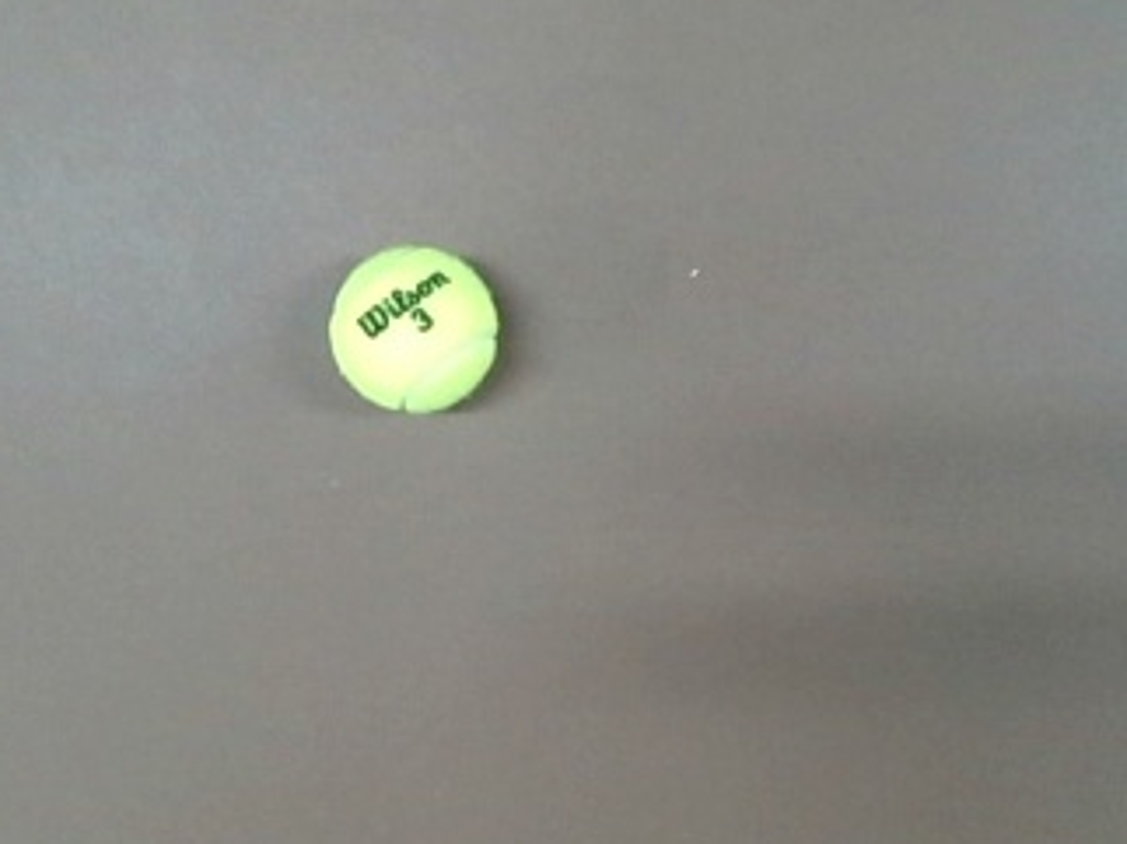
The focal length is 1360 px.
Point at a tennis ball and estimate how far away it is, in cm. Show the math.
Location: (418, 316)
Endpoints: (330, 329), (498, 329)
Size in pixels = 498 - 330 = 168 px
Real size ≈ 6.8 cm
Distance = focal length · real size / size in pixels = 1360 · 6.8 / 168 = 55.0 cm
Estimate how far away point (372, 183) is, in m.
0.591
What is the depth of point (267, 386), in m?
0.600
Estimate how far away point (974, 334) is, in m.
0.595
